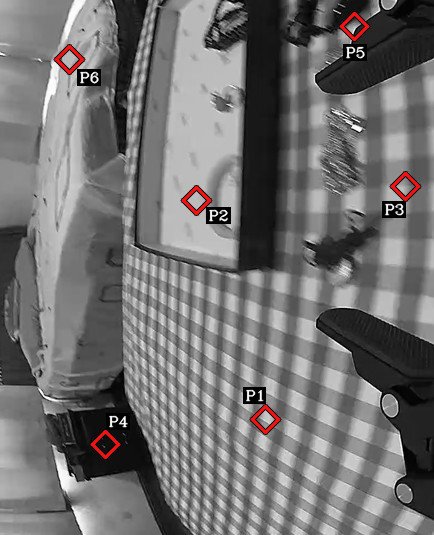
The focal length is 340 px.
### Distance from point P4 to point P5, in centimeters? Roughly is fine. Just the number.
221

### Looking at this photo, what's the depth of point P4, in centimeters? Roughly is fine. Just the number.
180

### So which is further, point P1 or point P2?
point P2

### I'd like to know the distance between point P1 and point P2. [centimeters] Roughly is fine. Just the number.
22

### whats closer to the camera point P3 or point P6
point P3

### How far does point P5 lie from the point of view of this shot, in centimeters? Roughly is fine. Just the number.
16

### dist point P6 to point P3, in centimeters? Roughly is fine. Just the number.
146

